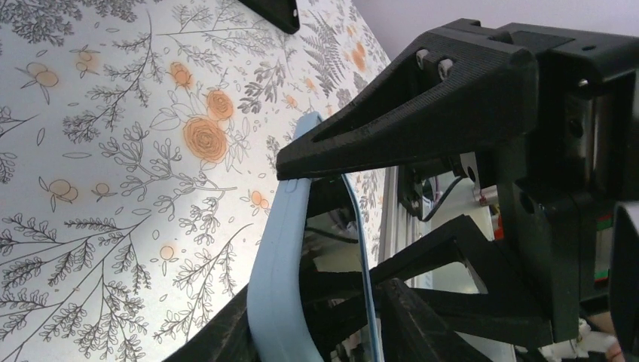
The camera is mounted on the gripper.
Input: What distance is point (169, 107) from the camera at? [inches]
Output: about 9.7 inches
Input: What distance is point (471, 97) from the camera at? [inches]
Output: about 3.2 inches
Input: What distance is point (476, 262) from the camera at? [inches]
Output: about 6.0 inches
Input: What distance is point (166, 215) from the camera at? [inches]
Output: about 8.6 inches
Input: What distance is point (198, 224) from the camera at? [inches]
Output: about 9.3 inches
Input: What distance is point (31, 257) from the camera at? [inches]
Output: about 6.3 inches
